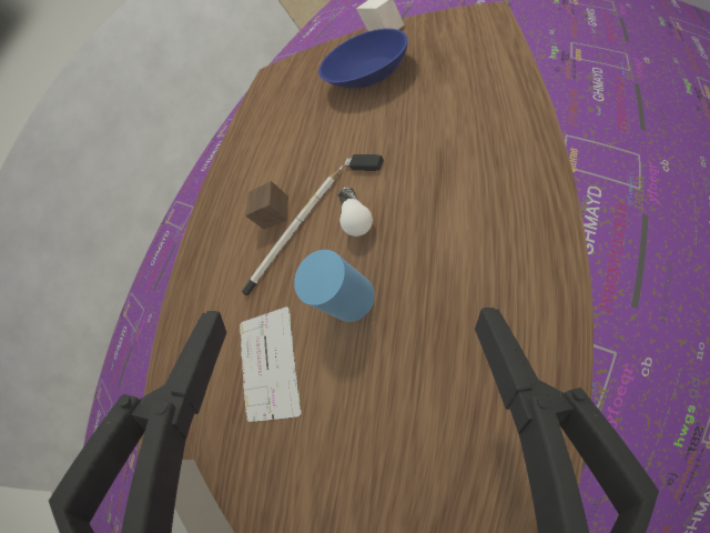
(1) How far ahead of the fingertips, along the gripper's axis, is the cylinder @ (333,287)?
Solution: 5.6cm.
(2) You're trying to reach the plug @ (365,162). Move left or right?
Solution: Right.
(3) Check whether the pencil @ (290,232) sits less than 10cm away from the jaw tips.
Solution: No.
